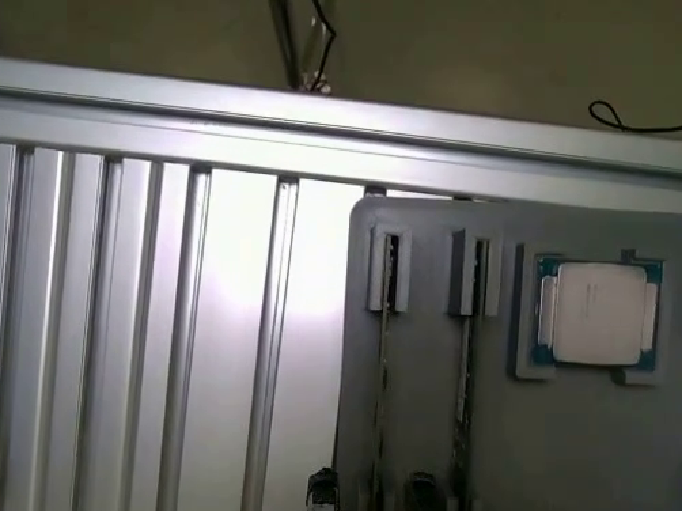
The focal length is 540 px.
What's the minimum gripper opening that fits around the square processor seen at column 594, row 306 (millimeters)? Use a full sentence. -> The width across the square processor seen at column 594, row 306 works out to 50 mm.
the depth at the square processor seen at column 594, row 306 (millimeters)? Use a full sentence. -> The camera sees the square processor seen at column 594, row 306 at a depth of 220 mm.
